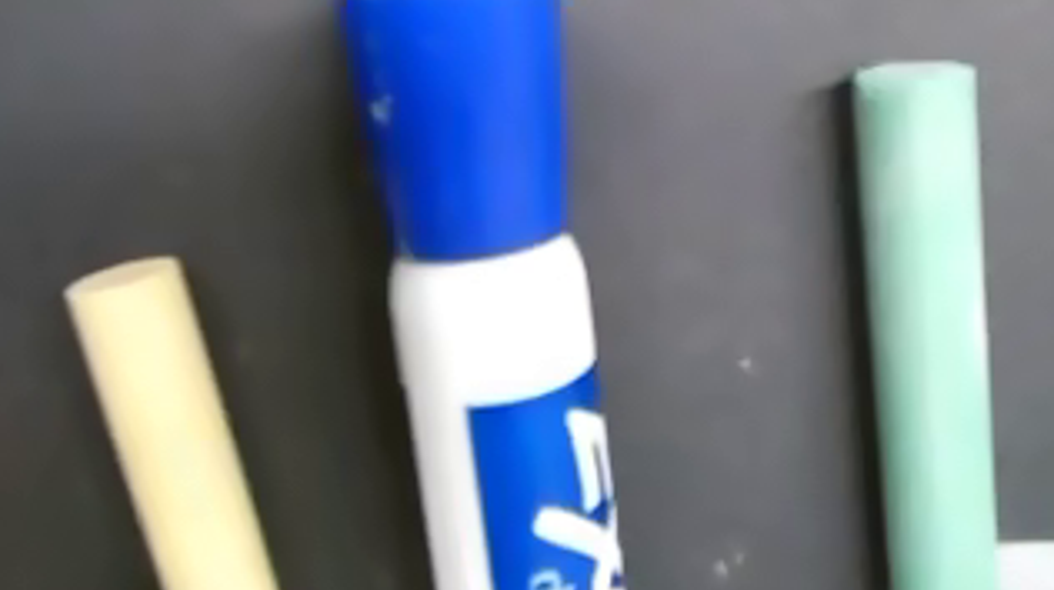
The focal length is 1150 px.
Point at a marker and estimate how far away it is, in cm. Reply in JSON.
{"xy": [451, 38], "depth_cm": 8.6}
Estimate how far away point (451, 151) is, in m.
0.089
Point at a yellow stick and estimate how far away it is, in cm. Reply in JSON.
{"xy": [135, 315], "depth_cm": 10.1}
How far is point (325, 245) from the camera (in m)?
0.108
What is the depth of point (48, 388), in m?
0.112
